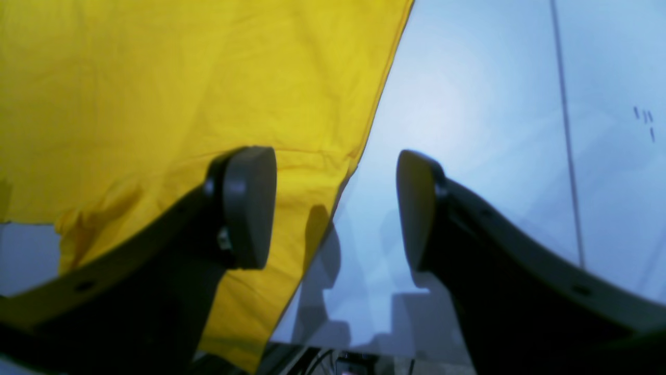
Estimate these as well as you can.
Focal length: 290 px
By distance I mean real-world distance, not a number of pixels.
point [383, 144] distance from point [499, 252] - 14.4 cm.
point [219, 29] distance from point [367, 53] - 13.9 cm.
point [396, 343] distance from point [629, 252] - 14.1 cm.
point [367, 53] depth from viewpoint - 20.7 cm.
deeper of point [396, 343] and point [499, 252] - Point [396, 343].
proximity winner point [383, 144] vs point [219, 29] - Point [383, 144].
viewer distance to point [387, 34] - 20.3 cm.
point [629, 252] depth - 15.2 cm.
